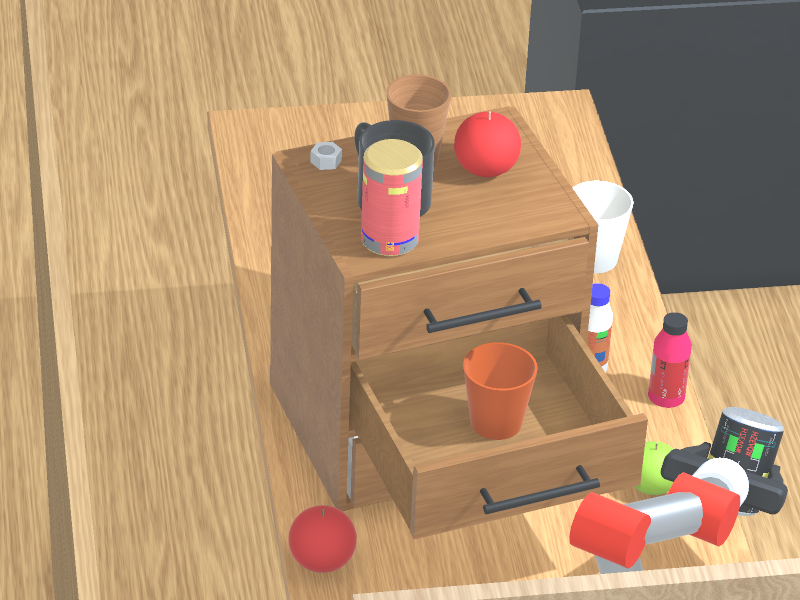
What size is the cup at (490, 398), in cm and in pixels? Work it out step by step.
Real size ≈ 11.2 cm
Opposite edges: (480, 435), (507, 343)
Size in the image = √((507 − 480)² + (435 − 343)²) = 96 px
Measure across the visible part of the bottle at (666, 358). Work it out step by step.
Real size ≈ 4.7 cm
Opposite edges: (652, 357), (689, 362)
Size in the image = √((689 − 652)² + (362 − 357)²) = 37 px
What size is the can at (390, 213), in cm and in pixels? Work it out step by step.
Real size ≈ 13.3 cm
Opposite edges: (389, 255), (393, 139)
Size in the image = √((393 − 389)² + (255 − 139)²) = 116 px
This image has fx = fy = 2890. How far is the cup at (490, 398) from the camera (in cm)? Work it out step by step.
Depth = focal length × real size / size in the image = 2890 × 11.2 / 96 = 337.2 cm
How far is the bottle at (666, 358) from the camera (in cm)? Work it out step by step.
Depth = focal length × real size / size in the image = 2890 × 4.7 / 37 = 367.1 cm
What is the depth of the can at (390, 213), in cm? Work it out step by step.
Depth = focal length × real size / size in the image = 2890 × 13.3 / 116 = 331.4 cm
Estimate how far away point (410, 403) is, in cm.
343.5
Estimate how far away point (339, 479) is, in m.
3.44
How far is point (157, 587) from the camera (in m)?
4.61
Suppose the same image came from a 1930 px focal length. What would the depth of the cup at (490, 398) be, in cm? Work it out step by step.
Depth = focal length × real size / size in the image = 1930 × 11.2 / 96 = 225.2 cm
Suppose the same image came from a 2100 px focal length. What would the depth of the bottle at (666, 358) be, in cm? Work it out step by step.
Depth = focal length × real size / size in the image = 2100 × 4.7 / 37 = 266.8 cm
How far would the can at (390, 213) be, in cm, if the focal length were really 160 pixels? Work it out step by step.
Depth = focal length × real size / size in the image = 160 × 13.3 / 116 = 18.3 cm
